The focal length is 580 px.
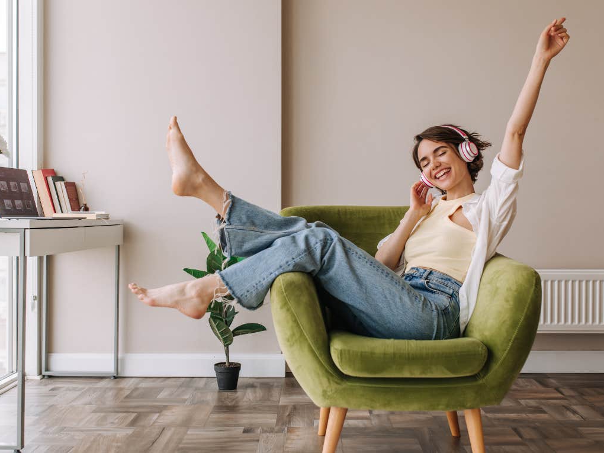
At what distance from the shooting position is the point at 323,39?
293 cm

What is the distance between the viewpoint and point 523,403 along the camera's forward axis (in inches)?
93.8

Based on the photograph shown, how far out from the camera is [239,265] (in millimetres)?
1588

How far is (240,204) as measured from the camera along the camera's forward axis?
1628mm

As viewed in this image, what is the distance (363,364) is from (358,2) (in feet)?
6.82

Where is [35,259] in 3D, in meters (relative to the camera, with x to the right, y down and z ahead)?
(-1.29, 0.16, 2.82)

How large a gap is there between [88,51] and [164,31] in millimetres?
389

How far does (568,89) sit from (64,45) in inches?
99.3

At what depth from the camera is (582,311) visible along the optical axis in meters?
2.79

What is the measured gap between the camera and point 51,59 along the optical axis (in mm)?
2844

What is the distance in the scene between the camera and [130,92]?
9.31 ft

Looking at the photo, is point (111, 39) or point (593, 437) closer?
point (593, 437)

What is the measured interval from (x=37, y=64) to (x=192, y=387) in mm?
1705

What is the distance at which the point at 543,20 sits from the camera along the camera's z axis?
291cm

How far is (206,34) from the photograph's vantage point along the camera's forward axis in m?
2.82

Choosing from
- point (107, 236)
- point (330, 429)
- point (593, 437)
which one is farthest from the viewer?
point (107, 236)

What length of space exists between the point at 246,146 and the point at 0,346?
146 cm

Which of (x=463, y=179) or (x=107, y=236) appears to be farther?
(x=107, y=236)

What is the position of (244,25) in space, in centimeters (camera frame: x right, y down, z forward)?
(-28, -98, 282)

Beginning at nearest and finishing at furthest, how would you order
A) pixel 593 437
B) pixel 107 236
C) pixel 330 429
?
pixel 330 429 → pixel 593 437 → pixel 107 236

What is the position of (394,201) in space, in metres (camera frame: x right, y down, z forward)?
(0.47, -0.13, 2.93)

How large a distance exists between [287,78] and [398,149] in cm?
67

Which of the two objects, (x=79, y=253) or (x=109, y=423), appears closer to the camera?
(x=109, y=423)
